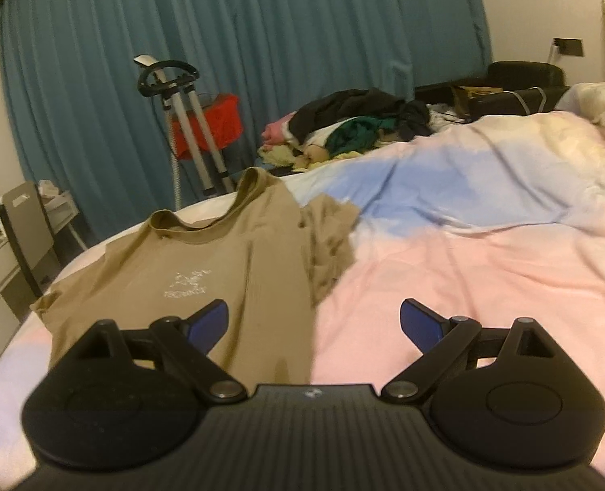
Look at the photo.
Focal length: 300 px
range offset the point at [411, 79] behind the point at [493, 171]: 0.991 meters
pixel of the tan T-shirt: [228, 275]
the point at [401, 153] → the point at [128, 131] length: 1.484 meters
